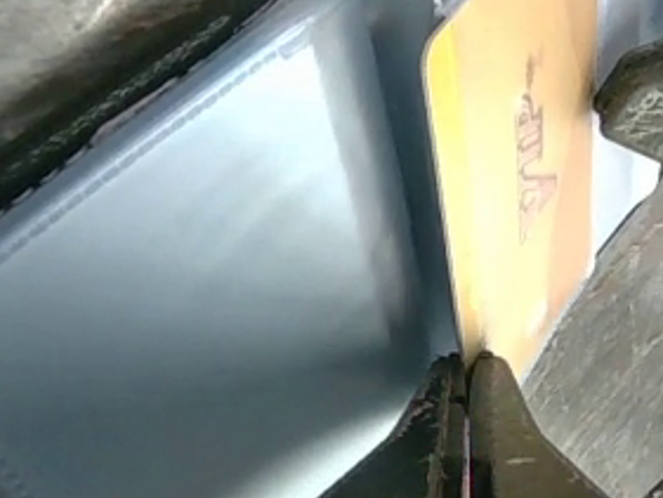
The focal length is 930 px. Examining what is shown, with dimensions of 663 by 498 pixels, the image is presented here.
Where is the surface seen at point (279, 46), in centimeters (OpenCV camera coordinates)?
(-0.5, -2.2, 10.5)

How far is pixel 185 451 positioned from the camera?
0.114 m

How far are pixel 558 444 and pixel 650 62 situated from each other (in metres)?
0.116

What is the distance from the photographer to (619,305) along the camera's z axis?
0.228 m

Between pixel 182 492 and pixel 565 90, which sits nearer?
pixel 182 492

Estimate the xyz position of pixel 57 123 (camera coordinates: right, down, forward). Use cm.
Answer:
(-2.6, -1.2, 9.5)

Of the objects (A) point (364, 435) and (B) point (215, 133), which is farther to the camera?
(A) point (364, 435)

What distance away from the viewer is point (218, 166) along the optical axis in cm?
10.4

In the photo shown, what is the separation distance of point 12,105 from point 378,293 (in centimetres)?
5.8

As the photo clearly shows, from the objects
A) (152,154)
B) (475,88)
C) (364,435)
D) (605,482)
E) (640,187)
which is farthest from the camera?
(605,482)

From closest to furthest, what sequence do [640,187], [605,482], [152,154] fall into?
[152,154] → [640,187] → [605,482]

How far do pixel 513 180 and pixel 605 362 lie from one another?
11.3 centimetres

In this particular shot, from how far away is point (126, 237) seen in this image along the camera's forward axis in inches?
3.87

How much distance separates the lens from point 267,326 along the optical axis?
118mm

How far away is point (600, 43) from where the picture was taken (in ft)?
0.492

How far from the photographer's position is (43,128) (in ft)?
0.309

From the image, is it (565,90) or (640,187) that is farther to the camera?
(640,187)

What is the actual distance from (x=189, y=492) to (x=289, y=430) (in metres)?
0.016

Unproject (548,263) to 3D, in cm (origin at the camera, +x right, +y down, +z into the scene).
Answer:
(3.8, 0.2, 16.0)

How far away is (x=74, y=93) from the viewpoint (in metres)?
0.095

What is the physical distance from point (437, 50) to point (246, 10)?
0.89 inches

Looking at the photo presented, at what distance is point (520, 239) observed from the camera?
0.147 metres
